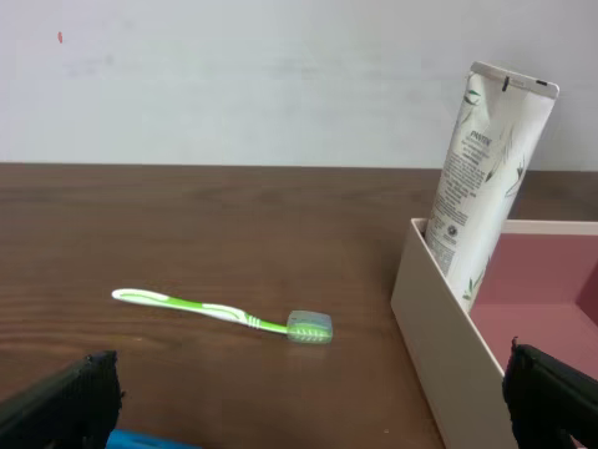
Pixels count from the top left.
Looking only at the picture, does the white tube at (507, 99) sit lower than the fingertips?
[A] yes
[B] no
B
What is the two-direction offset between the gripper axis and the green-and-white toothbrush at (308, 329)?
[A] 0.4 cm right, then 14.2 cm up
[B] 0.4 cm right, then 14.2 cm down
B
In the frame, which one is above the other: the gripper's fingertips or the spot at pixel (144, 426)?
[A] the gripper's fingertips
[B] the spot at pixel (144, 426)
A
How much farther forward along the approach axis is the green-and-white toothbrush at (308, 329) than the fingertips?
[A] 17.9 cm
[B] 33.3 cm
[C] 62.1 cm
A
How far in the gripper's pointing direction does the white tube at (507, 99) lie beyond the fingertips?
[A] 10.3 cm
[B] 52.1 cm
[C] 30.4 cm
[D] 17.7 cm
D
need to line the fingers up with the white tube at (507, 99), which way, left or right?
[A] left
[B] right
B
